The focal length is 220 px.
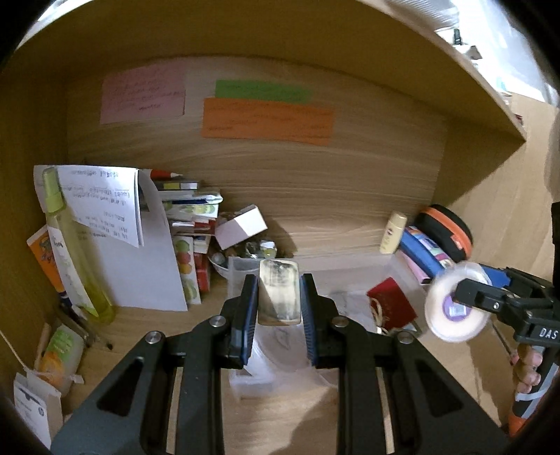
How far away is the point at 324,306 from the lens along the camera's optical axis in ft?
0.296

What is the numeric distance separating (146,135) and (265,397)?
383 mm

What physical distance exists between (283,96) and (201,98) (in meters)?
0.123

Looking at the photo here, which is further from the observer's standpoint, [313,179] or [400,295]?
[313,179]

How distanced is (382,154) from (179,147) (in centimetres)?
36.2

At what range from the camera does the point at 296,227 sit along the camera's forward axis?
0.403m

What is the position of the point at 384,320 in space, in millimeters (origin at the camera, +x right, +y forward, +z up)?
(136, 238, -123)

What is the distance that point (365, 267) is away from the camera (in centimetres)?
39.5

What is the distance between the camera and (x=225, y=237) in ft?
0.964

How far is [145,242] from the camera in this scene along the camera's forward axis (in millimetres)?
209

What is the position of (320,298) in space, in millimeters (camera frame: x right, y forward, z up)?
(19, 97, -34)

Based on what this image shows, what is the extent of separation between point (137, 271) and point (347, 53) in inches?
15.15

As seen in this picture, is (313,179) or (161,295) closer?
(161,295)

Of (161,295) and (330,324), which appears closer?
(330,324)

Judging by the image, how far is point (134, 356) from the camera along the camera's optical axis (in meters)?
0.054

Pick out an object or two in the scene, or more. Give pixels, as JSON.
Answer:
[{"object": "wooden counter", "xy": [280, 420]}, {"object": "tall yellow-green spray bottle", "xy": [70, 245]}, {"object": "small clear rectangular block", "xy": [279, 292]}]

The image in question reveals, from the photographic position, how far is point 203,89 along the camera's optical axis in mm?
252

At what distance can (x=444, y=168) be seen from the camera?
396 millimetres
